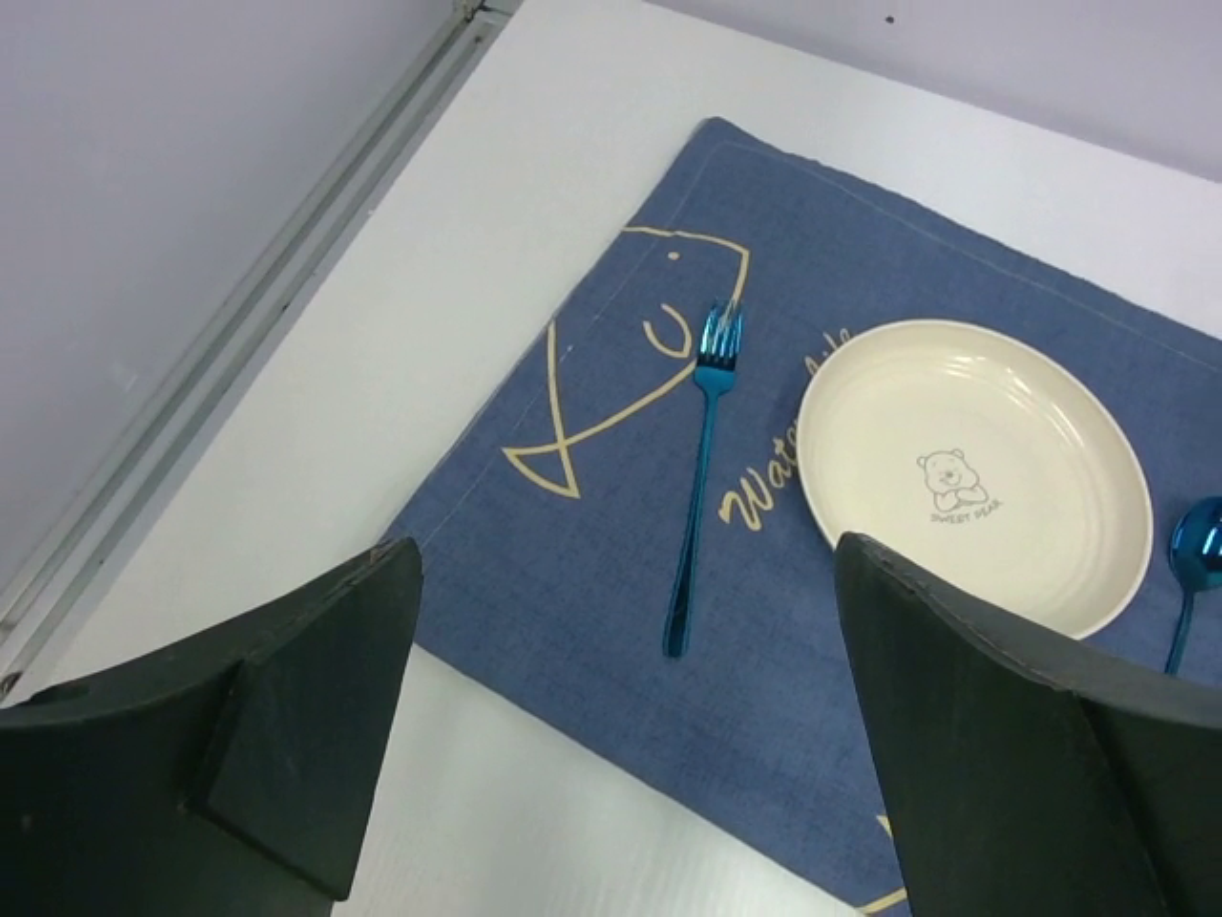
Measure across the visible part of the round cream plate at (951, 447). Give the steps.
Actual size ≈ 19.8 cm
Edges: (804, 396), (1152, 530)
Apparent size = √((1152 - 804)² + (530 - 396)²) = 373 px
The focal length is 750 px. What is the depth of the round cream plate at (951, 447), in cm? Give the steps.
Distance = focal length × actual size / apparent size = 750 × 19.8 / 373 = 39.8 cm
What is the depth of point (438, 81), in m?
0.569
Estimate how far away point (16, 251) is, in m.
0.344
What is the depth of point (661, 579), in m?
0.382
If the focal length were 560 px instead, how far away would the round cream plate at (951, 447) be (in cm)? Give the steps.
Distance = focal length × actual size / apparent size = 560 × 19.8 / 373 = 29.7 cm
